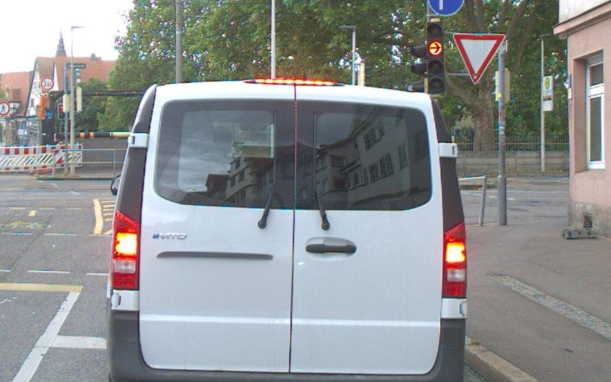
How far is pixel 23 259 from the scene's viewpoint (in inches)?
562

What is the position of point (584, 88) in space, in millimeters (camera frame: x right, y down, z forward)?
(4750, -1667, 19371)

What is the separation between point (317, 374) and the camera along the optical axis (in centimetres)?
546

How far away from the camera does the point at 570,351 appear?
8.55m

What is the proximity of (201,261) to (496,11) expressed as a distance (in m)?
49.2

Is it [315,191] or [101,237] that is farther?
[101,237]

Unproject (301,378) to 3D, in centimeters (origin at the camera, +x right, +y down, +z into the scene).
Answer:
(-2, 87, 546)

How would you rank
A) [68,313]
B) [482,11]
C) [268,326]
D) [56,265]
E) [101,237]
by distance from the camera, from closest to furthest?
[268,326] → [68,313] → [56,265] → [101,237] → [482,11]

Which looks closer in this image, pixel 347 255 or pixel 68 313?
pixel 347 255

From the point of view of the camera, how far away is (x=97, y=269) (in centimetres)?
1355

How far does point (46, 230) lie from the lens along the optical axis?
18.4 metres

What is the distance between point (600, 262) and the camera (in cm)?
1456

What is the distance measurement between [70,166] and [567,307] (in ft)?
124

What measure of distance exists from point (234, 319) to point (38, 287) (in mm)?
6718

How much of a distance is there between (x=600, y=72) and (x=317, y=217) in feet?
48.8

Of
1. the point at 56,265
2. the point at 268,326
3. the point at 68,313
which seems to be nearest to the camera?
the point at 268,326

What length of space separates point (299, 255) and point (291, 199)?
0.26 m

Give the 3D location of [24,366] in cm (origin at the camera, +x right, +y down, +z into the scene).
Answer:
(-200, 119, 786)

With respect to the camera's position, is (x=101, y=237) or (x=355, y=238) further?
(x=101, y=237)

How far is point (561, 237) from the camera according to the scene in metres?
17.8

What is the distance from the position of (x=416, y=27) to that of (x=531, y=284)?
44.6 metres

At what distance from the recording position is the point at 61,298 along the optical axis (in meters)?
11.1

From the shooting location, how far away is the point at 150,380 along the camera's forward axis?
5.34 metres
